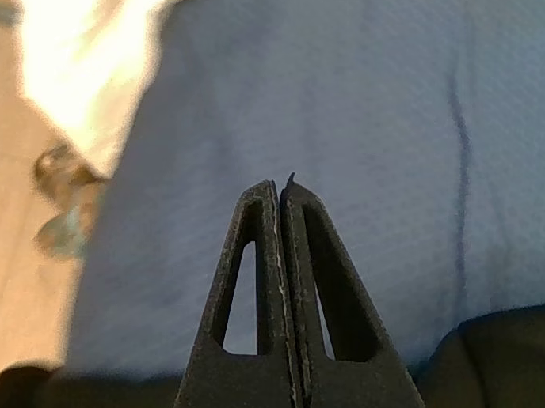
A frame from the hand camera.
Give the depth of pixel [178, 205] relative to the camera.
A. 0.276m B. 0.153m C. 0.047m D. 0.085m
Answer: A
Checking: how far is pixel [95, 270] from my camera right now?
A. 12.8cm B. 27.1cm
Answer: B
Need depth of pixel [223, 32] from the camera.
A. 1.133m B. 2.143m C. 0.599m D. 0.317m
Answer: D
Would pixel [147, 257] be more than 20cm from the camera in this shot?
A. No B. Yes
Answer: B
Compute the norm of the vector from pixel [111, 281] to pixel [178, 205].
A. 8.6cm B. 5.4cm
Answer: B
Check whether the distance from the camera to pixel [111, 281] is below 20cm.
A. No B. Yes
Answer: A
